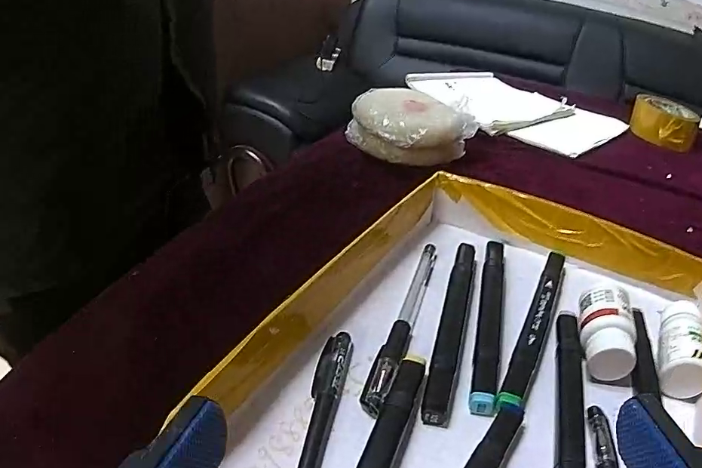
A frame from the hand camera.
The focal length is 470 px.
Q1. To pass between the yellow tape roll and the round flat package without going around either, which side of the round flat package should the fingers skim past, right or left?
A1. Right.

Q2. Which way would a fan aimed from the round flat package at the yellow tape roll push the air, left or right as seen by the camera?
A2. Right.

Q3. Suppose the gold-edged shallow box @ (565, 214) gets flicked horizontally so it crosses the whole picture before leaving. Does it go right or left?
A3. Left.

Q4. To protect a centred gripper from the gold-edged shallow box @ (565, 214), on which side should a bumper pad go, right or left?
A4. Right.

